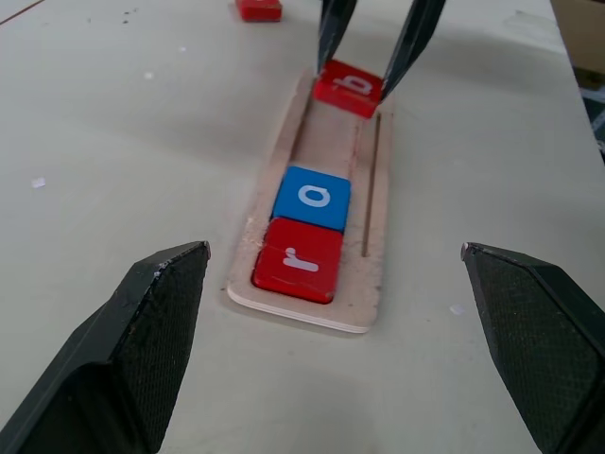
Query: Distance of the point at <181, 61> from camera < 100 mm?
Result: no
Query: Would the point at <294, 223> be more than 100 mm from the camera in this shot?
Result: yes
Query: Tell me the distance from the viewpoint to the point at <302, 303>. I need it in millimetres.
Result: It's about 144 mm away.
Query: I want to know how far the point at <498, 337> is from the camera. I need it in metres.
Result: Maybe 0.085 m.
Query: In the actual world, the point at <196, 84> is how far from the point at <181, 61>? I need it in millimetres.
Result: Best guess: 25 mm.
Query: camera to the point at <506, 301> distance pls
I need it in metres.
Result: 0.082 m, roughly.
